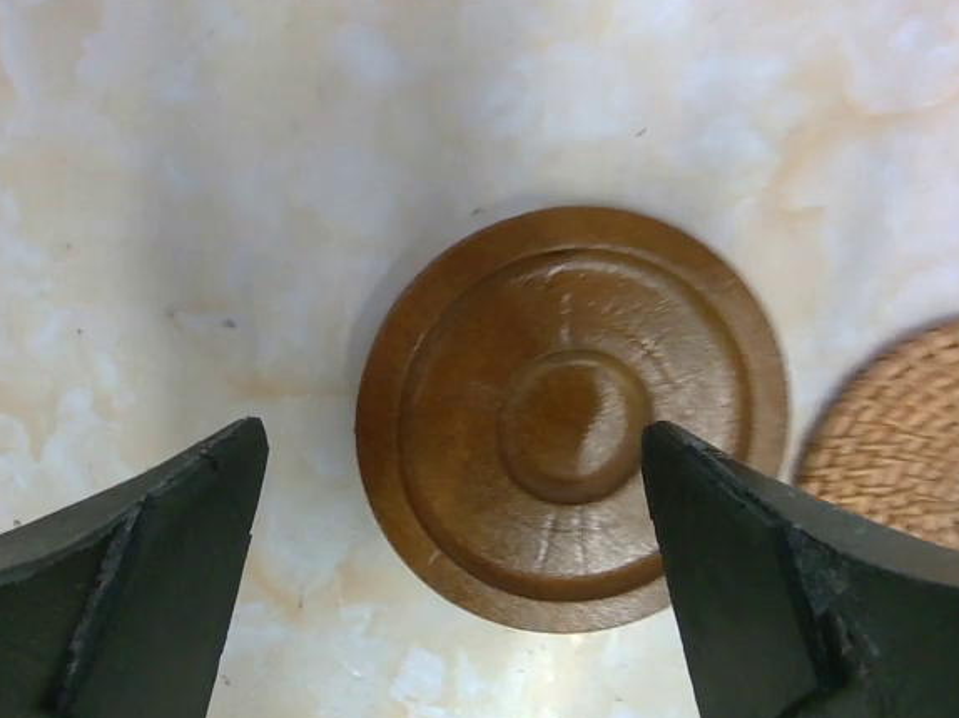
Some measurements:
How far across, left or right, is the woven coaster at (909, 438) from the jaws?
12.3 cm to the right

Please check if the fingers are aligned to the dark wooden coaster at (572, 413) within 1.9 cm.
nope

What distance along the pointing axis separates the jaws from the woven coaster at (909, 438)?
about 1.4 cm

